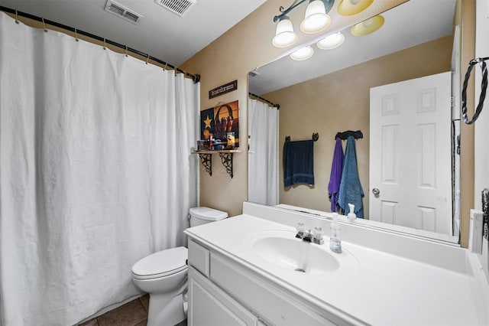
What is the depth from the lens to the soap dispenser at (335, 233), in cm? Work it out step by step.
Edges: (333, 212), (337, 253)
Actual span across the view ≈ 20.1 cm
Apparent span = √((337 - 333)² + (253 - 212)²) = 41 px
Focal length ≈ 200 px
Distance from the camera = focal length · actual span / apparent span = 200 · 20.1 / 41 = 98.0 cm
